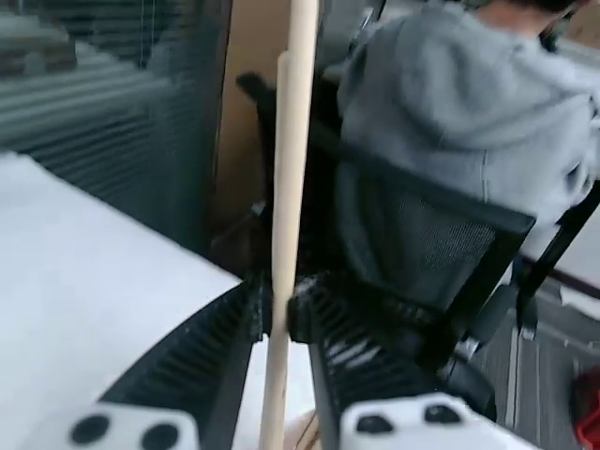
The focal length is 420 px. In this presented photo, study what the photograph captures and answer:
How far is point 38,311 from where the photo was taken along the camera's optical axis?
458 mm

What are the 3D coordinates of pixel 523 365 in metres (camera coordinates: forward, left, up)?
(1.519, -0.765, -0.500)

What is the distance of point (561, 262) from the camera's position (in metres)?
1.894

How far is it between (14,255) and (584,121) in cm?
76.6

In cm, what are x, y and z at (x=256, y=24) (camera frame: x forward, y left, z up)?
(109.6, 13.7, 51.7)

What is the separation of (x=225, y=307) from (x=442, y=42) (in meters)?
0.662

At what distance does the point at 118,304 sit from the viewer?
19.30 inches

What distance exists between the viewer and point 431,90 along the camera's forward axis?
0.665 metres

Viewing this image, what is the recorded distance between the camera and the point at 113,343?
447 millimetres

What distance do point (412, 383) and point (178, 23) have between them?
1.010m

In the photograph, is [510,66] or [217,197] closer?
[510,66]

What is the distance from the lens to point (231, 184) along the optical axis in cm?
125.8

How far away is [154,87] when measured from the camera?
3.125 ft

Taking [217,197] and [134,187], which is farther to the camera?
[217,197]

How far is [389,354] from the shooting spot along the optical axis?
0.096 metres

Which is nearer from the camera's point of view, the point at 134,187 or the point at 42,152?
the point at 42,152

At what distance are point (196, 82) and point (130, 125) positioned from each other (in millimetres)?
205
